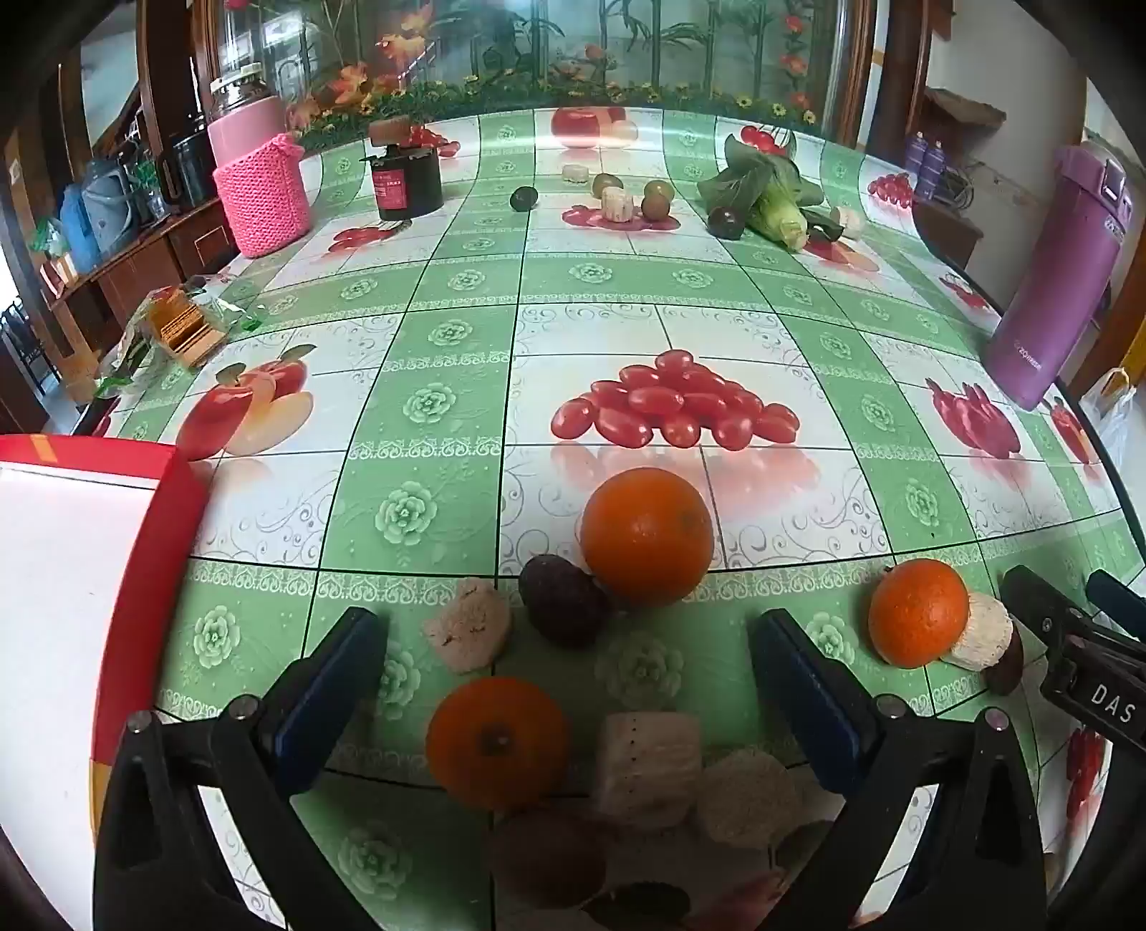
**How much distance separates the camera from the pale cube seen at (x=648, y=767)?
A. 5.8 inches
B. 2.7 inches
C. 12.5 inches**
B

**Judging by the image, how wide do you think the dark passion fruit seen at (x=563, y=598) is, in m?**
0.025 metres

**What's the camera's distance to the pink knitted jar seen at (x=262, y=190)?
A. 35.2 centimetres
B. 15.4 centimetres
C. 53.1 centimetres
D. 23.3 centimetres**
D

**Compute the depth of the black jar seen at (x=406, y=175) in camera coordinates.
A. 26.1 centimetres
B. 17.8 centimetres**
A

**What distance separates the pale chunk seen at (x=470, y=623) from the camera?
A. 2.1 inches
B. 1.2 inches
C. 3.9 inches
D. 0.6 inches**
C

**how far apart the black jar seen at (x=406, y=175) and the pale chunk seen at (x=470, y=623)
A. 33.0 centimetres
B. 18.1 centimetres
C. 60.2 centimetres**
A

